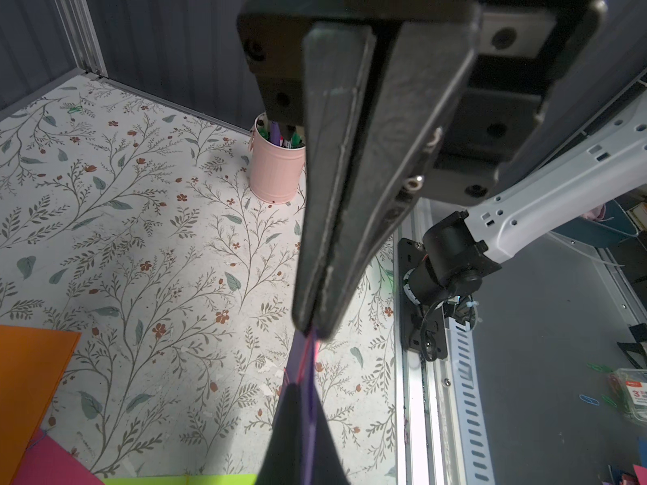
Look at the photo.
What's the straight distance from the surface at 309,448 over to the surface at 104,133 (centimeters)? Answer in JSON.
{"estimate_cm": 60.2}

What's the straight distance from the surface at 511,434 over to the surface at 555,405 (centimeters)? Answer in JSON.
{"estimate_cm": 10.4}

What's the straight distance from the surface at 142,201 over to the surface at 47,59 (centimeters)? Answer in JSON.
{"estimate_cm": 38.8}

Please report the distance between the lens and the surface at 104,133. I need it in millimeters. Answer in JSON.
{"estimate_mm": 456}

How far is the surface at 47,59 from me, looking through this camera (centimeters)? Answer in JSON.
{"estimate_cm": 48.7}

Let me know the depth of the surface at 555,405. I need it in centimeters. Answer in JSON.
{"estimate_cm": 44.3}

